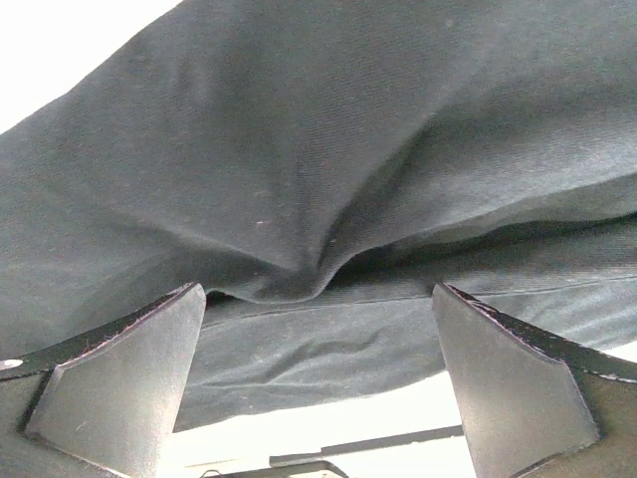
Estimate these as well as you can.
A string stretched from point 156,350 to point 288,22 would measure 9.1 cm.
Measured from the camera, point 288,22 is 9.1 cm away.
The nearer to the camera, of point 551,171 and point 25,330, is point 551,171.
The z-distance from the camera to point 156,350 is 10.7 cm.
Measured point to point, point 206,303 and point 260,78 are 11.2 cm apart.
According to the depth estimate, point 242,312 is 17.6 cm from the camera.
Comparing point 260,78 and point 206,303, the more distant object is point 206,303.
